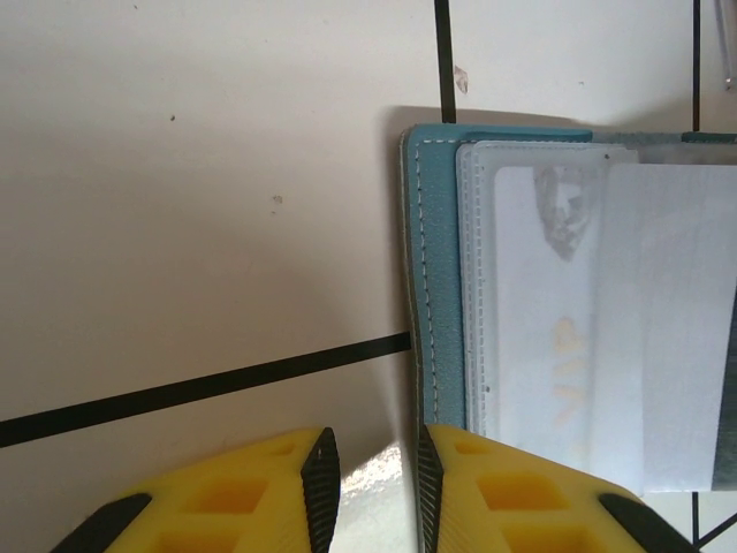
> How far is it from the spot at pixel (691, 399) over to the spot at pixel (253, 516) (millimetres)? No need to be exact.
136
> Estimate, in the real 3D scene, the distance from the spot at pixel (261, 32) to the spot at pixel (622, 218). Give it in millimetres. No need to be exact.
99
> Estimate the true distance between the spot at pixel (135, 468) and the spot at pixel (328, 187). Give it in millimetres. No need to be exact.
60
> How far back from the lens is the spot at pixel (691, 399) (millimetres)? No need to be exact.
136
